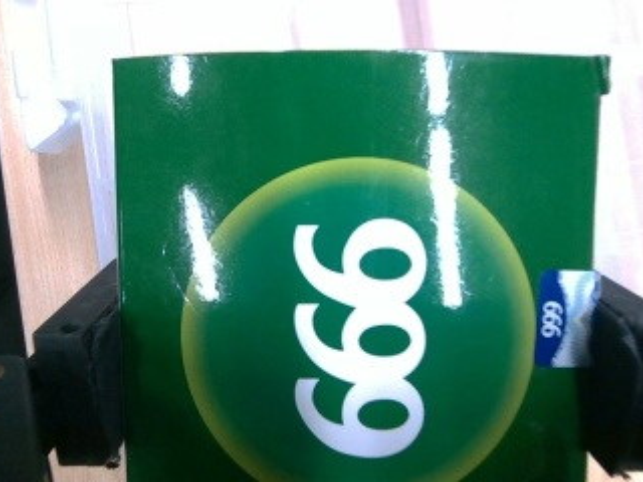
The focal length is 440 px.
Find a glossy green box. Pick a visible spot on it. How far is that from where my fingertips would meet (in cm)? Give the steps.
Where the fingertips would meet: at (335, 266), depth ≈ 11.2 cm
Glossy green box: at (356, 185), depth ≈ 6.8 cm
Forward = object depth − fingertip depth = 6.8 − 11.2 = -4.4 cm
Right of the fingertips ≈ 0.0 cm
Down from the fingertips ≈ -1.5 cm
Distance = √(forward² + right² + down²) = √((-4.4)² + 0.0² + (-1.5)²) = 4.6 cm
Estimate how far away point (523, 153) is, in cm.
6.9
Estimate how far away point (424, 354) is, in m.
0.071
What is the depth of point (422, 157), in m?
0.068
